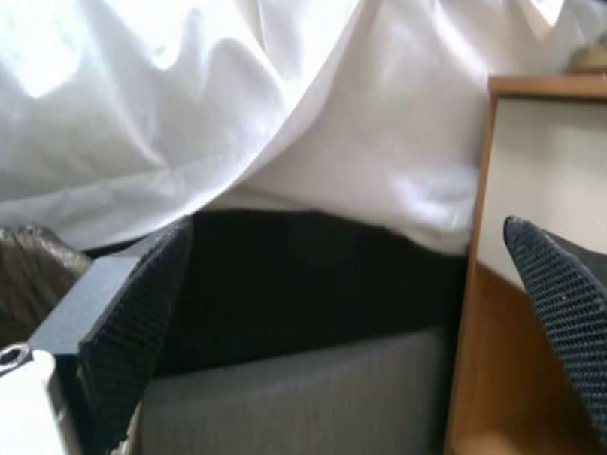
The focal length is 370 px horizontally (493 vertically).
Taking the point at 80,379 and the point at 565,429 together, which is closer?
the point at 80,379

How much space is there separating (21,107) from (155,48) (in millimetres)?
71

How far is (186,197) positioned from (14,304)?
0.12 metres

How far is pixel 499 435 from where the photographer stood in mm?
464

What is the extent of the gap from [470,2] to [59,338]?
37.7 centimetres

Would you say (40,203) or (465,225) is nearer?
(40,203)

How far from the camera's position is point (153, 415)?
12.04 inches

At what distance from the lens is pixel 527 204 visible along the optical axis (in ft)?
1.19

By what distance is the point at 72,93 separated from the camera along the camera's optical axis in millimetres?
189

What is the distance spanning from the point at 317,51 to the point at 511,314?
360mm

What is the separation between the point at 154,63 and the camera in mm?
189

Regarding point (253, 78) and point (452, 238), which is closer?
point (253, 78)

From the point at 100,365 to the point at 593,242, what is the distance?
370mm

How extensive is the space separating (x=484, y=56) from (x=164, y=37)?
0.30 m

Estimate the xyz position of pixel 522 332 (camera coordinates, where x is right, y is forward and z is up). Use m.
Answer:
(0.266, 0.431, -0.096)

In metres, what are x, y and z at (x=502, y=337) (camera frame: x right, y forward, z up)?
(0.237, 0.425, -0.098)

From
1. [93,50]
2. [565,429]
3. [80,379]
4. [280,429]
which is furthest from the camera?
[565,429]

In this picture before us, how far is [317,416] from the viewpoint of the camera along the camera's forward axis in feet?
1.20

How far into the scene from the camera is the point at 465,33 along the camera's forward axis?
341 mm

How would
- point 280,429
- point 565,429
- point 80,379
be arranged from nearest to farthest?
point 80,379, point 280,429, point 565,429

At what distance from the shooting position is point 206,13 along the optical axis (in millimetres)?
186

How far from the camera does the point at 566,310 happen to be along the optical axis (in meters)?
0.09

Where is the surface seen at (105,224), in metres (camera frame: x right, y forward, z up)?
(-0.116, 0.217, 0.001)
